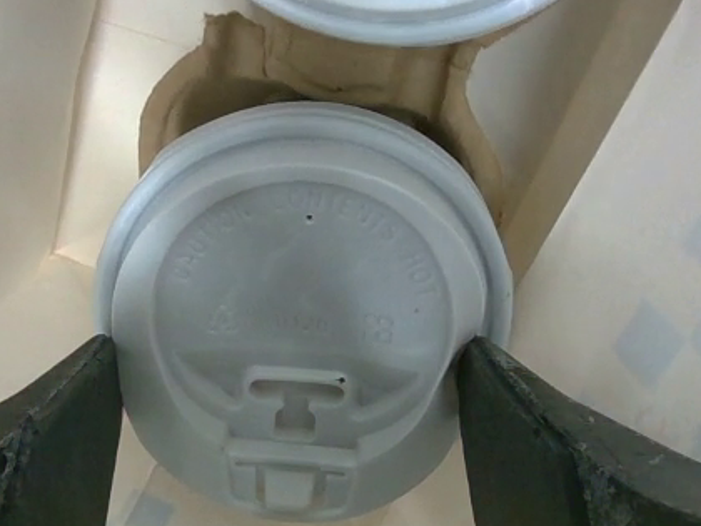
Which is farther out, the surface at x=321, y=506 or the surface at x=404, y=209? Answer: the surface at x=321, y=506
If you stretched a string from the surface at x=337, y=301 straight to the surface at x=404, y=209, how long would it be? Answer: 22 millimetres
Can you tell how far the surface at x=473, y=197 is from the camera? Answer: 137 millimetres
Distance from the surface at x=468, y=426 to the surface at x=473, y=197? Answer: 45 millimetres
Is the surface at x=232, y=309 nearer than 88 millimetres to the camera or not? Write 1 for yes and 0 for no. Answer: 0
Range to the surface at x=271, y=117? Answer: 130 millimetres
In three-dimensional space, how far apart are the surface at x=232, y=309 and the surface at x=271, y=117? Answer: 37 millimetres
